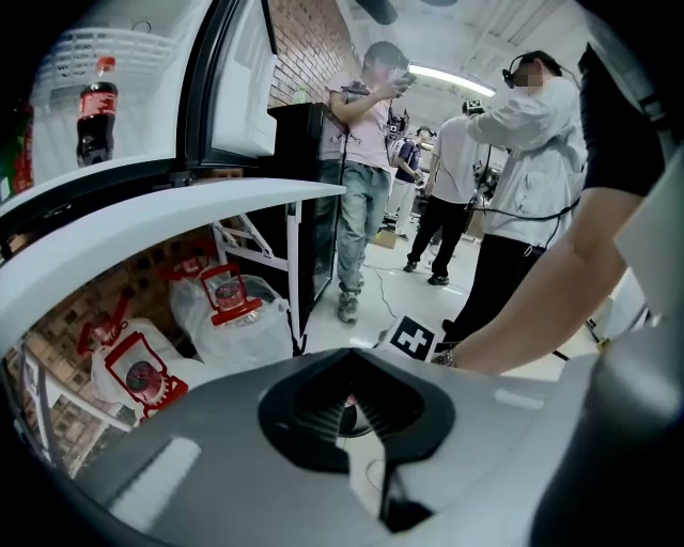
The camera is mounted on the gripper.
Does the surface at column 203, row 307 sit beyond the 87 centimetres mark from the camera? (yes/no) no
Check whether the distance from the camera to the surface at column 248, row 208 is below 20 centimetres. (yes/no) yes
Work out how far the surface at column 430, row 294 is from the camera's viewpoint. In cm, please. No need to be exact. ~139 centimetres
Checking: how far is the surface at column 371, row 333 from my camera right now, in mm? ~925 millimetres
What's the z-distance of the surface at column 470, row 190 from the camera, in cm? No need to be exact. ~106 centimetres
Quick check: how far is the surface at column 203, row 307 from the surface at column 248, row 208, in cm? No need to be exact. ~41 centimetres
